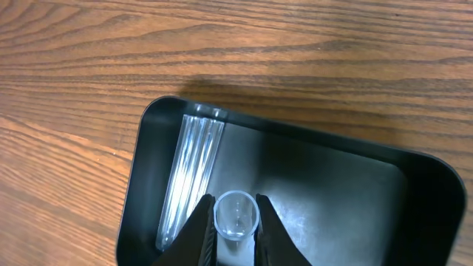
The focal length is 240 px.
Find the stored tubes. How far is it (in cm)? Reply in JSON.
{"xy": [194, 170], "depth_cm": 19.4}
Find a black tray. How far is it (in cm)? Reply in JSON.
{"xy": [436, 193], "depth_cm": 13.1}
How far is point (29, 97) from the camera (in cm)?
25.5
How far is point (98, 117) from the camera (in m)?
0.230
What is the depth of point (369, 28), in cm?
16.6
